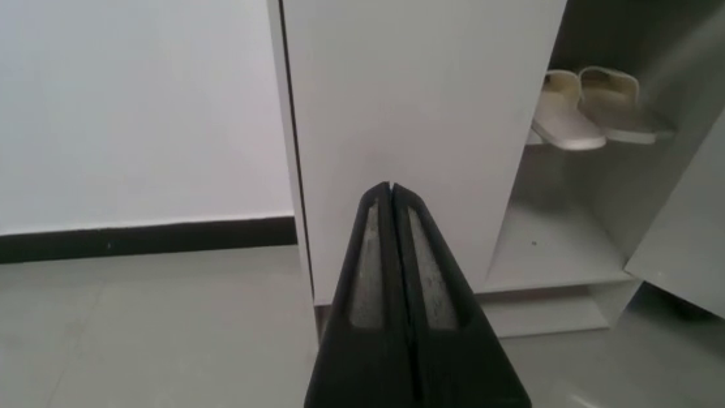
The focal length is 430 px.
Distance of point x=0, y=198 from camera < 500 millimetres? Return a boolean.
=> false
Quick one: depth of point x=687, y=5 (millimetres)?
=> 626 millimetres
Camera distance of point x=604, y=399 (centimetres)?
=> 76.7 centimetres
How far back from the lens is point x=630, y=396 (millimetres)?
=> 773 millimetres
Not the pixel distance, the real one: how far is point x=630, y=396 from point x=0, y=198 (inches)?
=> 51.2 inches
